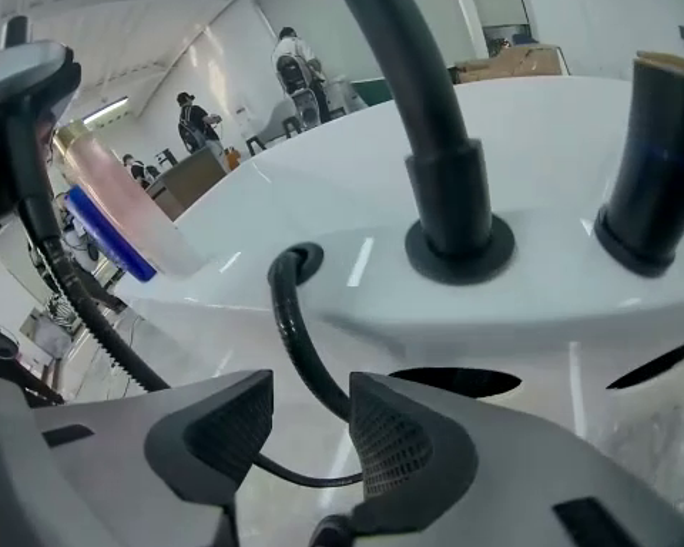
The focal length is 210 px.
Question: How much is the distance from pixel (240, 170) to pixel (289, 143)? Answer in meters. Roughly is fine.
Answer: around 0.2 m

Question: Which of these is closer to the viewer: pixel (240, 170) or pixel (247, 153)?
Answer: pixel (240, 170)

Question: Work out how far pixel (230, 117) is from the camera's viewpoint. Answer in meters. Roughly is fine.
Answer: around 3.0 m

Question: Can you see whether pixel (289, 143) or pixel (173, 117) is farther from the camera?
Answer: pixel (173, 117)

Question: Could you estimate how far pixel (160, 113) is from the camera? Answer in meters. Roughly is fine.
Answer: around 3.0 m

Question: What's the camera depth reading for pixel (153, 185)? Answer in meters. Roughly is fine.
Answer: around 1.0 m

